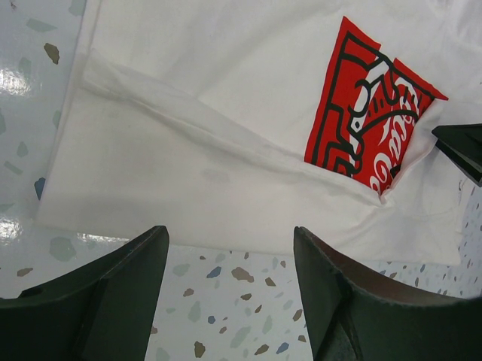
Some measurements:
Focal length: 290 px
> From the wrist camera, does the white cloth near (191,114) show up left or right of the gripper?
left
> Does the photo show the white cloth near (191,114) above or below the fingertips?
above
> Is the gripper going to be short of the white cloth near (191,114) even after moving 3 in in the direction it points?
yes
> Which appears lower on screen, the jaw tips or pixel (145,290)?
pixel (145,290)
